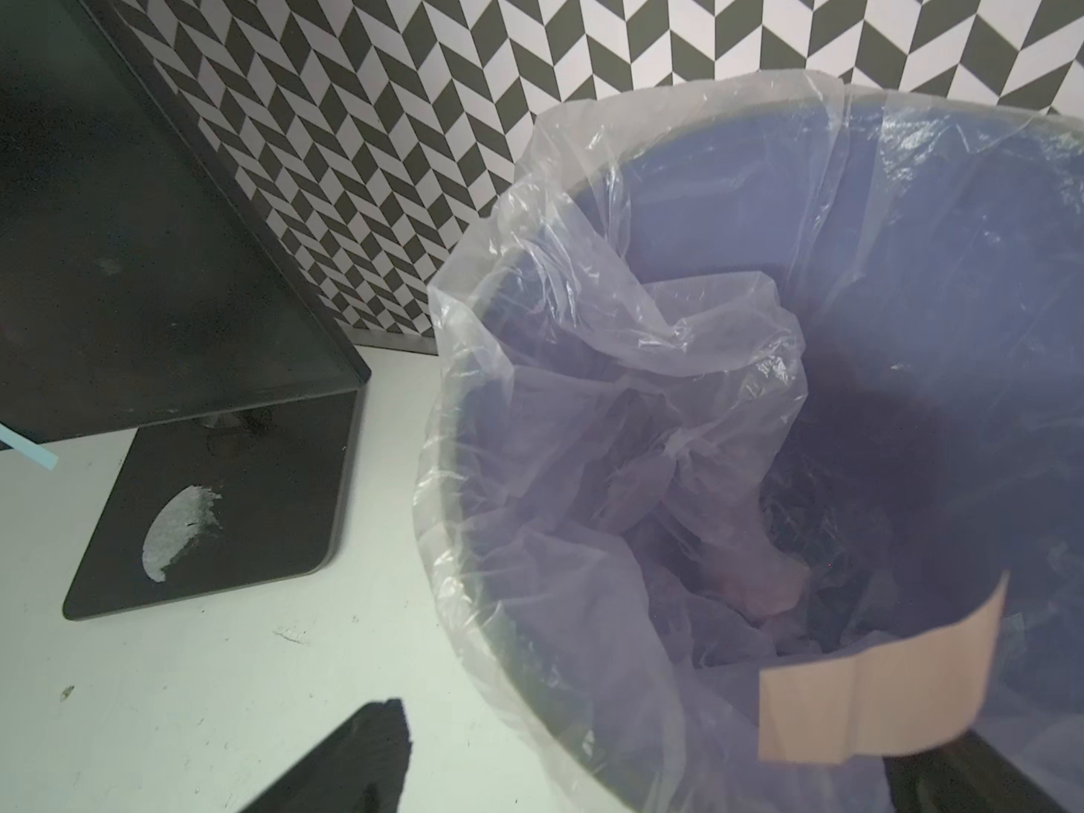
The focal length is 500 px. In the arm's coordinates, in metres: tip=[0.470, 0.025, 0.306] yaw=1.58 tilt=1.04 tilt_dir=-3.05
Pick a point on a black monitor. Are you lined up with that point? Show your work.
Black monitor: at (38, 165)
Going straight down, the gripper lands at: (619, 721)
Offset right in the picture ≈ -0.202 m
Offset up in the picture ≈ 0.159 m
Picture right, in the arm's axes = (cos(yaw), sin(yaw)) = (cos(1.58), sin(1.58)) = (-0.009, 1.000)
Picture up, in the arm's axes = (-sin(yaw), cos(yaw)) = (-1.000, -0.009)
Move = offset right · picture right + offset up · picture up = -0.202 · (-0.009, 1.000) + 0.159 · (-1.000, -0.009) = (-0.157, -0.203) m
Goal = tip + move = (0.470, 0.025) + (-0.157, -0.203) = (0.313, -0.178) m
Distance to move = √((-0.157)² + (-0.203)²) = 0.257 m
Lined up (within 0.02 m)? 0.257 ≥ 0.02, so no
